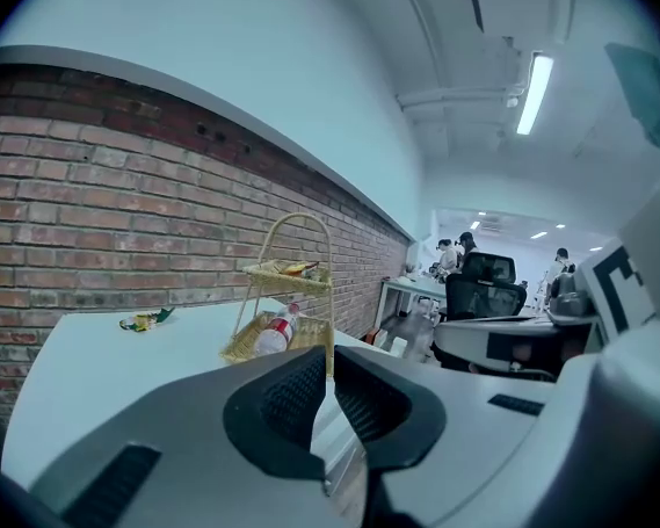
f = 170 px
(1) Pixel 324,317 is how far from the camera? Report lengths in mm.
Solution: 1209 millimetres.
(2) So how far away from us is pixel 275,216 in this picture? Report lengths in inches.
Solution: 30.0 inches.
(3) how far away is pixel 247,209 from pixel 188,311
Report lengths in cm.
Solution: 43.8 centimetres.
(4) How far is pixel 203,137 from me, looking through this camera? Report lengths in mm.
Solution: 444 millimetres.
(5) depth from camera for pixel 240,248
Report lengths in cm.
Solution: 65.6 centimetres.
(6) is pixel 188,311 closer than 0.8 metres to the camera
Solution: Yes.
